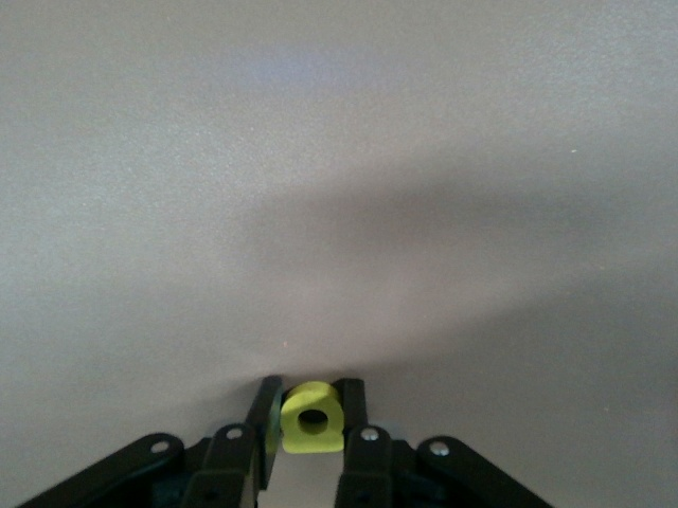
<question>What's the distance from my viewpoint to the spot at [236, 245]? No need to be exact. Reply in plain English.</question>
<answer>It's 6 inches away.</answer>
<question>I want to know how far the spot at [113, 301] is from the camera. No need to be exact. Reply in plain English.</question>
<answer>It's 6 inches away.</answer>
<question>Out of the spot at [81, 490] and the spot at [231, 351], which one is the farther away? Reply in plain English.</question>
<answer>My answer is the spot at [231, 351].</answer>
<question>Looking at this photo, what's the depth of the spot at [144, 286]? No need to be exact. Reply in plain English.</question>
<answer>About 6 inches.</answer>
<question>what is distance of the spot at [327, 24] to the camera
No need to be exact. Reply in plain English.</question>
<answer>Its depth is about 5 inches.</answer>
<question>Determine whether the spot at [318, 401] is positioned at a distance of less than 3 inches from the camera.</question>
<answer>no</answer>
